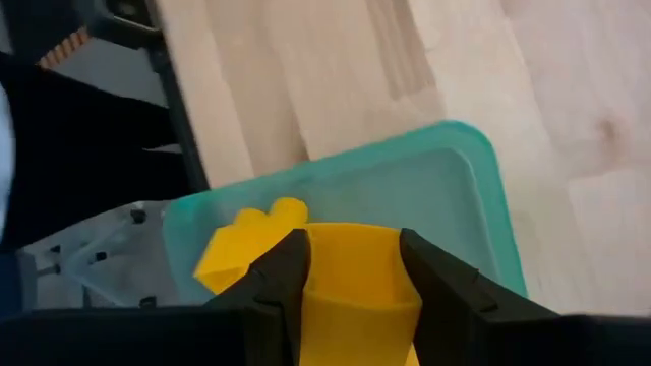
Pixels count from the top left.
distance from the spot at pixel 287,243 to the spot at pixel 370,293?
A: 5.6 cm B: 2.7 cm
B
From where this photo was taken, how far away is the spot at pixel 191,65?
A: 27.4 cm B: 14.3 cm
A
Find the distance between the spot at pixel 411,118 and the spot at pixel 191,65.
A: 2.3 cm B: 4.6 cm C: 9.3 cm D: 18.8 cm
D
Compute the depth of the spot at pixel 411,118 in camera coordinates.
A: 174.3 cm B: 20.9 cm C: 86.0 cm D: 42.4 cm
B
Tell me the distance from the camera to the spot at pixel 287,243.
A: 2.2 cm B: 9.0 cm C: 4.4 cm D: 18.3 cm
B
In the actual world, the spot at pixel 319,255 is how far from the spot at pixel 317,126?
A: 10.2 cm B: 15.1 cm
B
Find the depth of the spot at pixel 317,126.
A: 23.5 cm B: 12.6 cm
A
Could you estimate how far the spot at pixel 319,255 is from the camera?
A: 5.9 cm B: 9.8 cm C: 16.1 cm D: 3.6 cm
B
